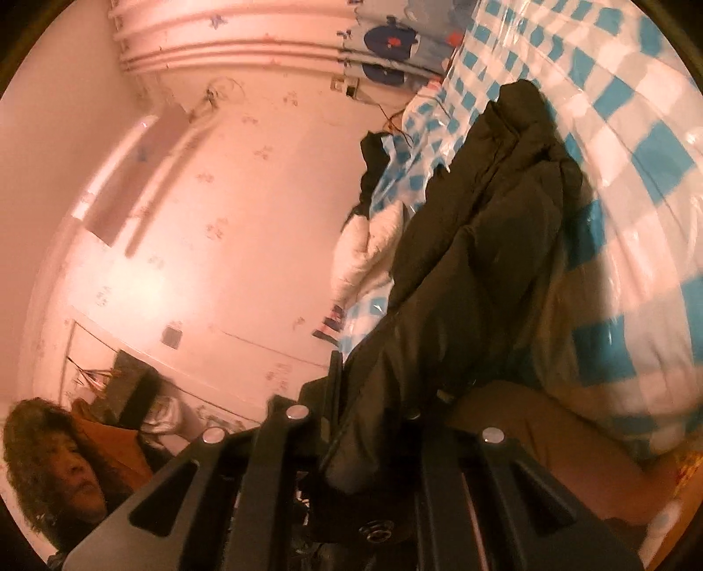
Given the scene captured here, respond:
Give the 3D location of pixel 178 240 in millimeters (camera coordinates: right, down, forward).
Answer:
(-845, -256, 1090)

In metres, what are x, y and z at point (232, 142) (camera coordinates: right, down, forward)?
(-0.715, -0.893, 1.301)

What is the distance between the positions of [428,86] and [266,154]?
0.919 meters

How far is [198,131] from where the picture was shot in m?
1.288

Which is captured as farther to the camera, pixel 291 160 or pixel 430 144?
pixel 291 160

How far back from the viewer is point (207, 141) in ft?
4.197

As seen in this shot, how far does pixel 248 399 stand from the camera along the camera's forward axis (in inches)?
38.28

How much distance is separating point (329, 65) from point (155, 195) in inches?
44.88

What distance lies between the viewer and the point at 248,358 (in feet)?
3.335

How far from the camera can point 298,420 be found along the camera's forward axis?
0.083m

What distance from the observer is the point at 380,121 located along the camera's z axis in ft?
4.376

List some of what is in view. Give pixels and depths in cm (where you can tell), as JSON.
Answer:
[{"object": "cover", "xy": [636, 175]}, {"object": "white duvet", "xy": [370, 245], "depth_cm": 83.7}]

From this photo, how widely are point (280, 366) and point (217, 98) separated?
1.747 m

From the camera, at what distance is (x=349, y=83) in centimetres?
110.8

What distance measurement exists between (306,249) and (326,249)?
91 millimetres

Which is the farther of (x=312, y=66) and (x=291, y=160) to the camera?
(x=291, y=160)

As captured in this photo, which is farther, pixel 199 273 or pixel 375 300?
pixel 199 273

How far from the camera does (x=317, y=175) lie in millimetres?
1310
